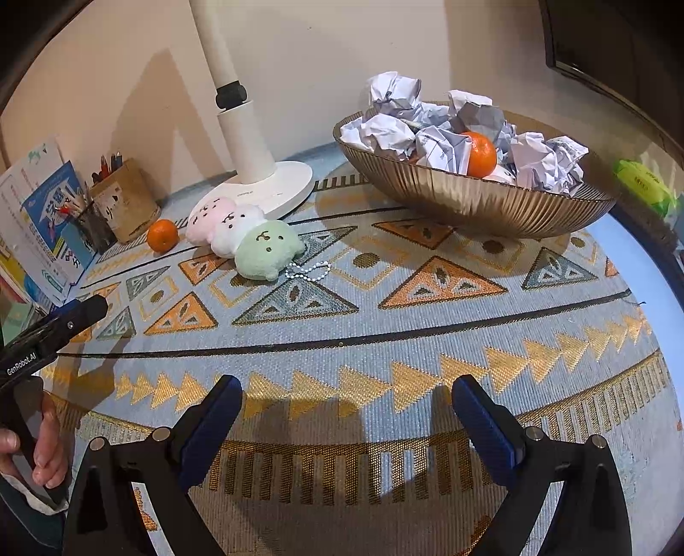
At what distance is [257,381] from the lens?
0.140m

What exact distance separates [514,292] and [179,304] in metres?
0.257

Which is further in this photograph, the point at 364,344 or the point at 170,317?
the point at 170,317

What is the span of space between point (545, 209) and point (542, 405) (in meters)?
0.106

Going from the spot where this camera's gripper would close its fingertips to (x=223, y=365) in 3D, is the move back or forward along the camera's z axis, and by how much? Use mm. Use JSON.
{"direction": "forward", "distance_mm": 21}

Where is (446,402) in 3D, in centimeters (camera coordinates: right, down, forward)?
(5.0, 4.9, 11.6)

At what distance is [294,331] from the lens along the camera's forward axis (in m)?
0.158

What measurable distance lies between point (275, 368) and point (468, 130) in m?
0.229

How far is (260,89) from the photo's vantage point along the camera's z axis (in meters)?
0.247

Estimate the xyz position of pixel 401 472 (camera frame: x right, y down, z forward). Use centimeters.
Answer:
(2.5, 7.7, 9.9)

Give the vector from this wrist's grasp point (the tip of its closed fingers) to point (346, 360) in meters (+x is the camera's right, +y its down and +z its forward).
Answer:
(0.000, -0.005, 0.011)

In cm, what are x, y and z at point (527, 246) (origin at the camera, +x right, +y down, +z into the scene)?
(14.6, -4.4, 17.2)

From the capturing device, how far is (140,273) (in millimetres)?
242

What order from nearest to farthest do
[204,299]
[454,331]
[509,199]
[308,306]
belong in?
1. [509,199]
2. [454,331]
3. [308,306]
4. [204,299]

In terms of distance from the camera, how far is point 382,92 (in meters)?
0.161

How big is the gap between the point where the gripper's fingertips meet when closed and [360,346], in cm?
2.1

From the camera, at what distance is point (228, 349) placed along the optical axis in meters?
0.156

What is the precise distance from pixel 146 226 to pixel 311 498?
16.81 inches

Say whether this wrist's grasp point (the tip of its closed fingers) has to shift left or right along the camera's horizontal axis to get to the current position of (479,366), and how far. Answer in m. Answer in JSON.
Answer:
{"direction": "right", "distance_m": 0.070}

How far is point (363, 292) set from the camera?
16.9 centimetres

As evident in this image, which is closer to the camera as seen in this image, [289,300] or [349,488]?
[349,488]

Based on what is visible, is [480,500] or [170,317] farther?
[170,317]

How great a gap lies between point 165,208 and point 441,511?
511 mm

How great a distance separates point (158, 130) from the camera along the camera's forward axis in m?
0.262

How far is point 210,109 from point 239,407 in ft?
1.235

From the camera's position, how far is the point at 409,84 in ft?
0.520

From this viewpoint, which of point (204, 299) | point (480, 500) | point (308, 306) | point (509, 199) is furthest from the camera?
point (204, 299)
